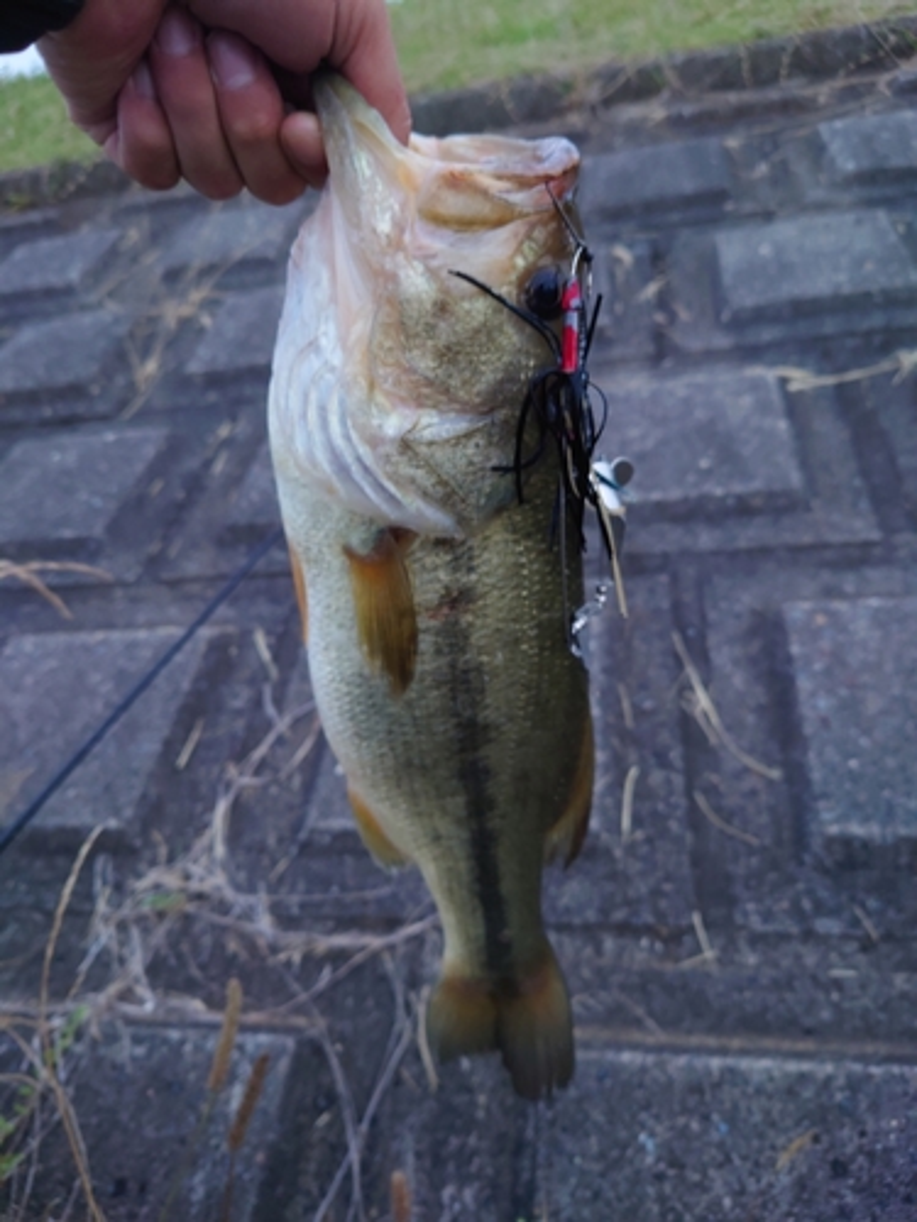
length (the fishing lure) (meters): 0.150
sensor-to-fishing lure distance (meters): 0.375
